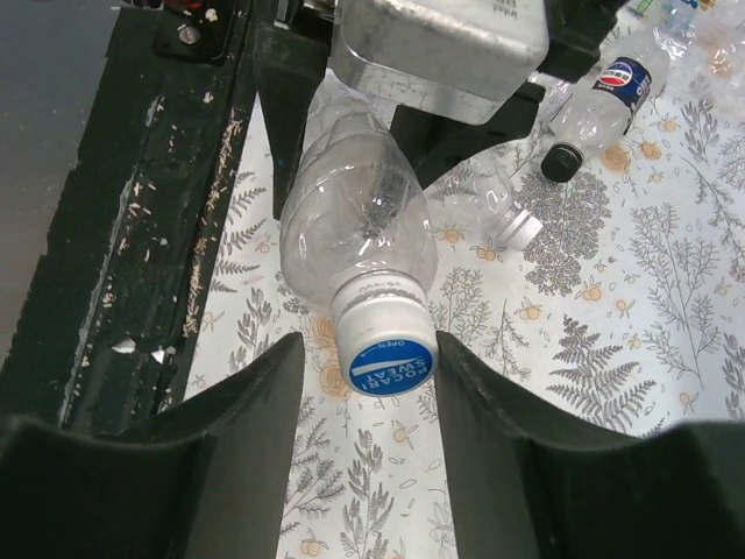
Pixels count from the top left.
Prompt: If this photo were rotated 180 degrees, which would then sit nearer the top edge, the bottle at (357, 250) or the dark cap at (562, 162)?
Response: the bottle

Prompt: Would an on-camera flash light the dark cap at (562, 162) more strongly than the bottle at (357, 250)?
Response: no

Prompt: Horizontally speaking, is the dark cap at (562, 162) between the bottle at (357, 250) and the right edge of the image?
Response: yes

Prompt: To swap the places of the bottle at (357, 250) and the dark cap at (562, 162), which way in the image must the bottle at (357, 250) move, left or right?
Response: right

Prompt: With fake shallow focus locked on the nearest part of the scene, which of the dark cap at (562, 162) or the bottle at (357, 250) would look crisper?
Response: the bottle

